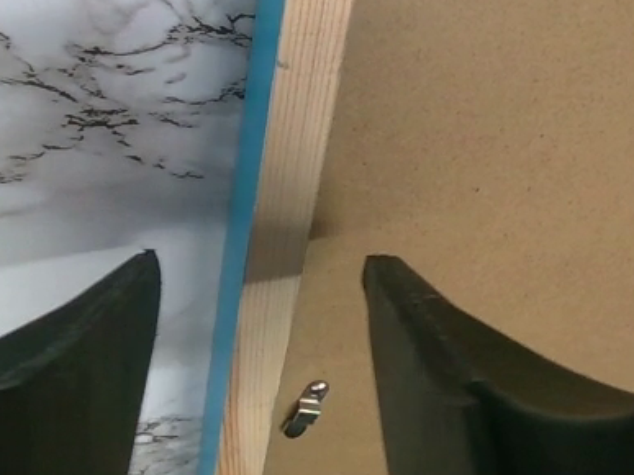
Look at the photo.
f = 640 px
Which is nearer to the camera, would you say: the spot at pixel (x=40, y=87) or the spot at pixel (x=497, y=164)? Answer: the spot at pixel (x=40, y=87)
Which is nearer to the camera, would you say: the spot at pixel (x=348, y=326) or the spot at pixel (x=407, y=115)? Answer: the spot at pixel (x=407, y=115)
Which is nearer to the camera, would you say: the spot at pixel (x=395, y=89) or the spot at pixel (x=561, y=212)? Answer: the spot at pixel (x=395, y=89)
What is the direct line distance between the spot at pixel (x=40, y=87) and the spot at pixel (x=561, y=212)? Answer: 14.2 cm
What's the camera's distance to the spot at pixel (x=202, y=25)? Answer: 13.4 cm
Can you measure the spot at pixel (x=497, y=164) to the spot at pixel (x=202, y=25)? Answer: 8.5 cm
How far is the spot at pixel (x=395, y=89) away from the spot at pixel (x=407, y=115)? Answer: 0.8 cm
